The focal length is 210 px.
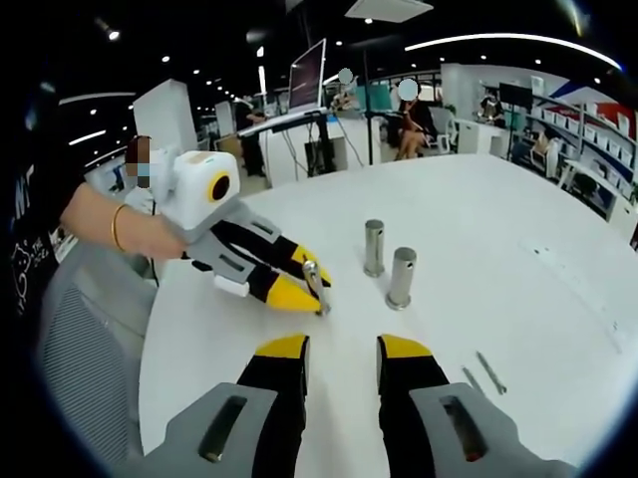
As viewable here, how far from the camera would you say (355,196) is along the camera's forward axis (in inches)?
16.24

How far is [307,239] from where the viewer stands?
31.4 cm

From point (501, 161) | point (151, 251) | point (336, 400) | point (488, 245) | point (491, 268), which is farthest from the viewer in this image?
point (501, 161)

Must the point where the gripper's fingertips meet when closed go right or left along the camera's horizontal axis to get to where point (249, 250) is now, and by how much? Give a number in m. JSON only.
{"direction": "left", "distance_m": 0.086}

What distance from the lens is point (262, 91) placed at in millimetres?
3626

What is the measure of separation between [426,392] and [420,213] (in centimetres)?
33.1

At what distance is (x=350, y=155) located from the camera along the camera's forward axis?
198.5cm

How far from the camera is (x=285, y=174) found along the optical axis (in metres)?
1.850

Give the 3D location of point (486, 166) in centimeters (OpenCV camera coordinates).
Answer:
(53.6, -26.4, 54.9)

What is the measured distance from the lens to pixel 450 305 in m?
0.189

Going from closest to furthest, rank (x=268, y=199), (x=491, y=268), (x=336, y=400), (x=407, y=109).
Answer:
(x=336, y=400) → (x=491, y=268) → (x=268, y=199) → (x=407, y=109)

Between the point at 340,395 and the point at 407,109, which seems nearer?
the point at 340,395

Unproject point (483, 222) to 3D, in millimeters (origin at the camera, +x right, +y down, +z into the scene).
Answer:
(264, -36, 296)

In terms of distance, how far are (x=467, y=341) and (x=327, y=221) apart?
269 mm

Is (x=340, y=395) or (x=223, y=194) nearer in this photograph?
(x=340, y=395)

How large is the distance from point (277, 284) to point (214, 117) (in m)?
5.019

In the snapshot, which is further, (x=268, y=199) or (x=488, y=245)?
(x=268, y=199)

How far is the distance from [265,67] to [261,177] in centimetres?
292.5

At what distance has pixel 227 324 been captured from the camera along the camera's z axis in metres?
0.202

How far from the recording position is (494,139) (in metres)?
2.375

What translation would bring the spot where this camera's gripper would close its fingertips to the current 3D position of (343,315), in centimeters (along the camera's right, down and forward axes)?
(0.8, 1.0, 7.6)

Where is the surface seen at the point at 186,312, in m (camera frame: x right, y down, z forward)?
(-0.187, 0.089, 0.217)

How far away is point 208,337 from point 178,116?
14.265 ft

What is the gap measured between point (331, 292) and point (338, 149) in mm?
2014

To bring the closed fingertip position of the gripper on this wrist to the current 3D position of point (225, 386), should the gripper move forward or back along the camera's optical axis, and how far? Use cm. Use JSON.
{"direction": "back", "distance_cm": 6.8}

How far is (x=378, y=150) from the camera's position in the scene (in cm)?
197.4

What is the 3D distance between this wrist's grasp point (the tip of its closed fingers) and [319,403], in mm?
67
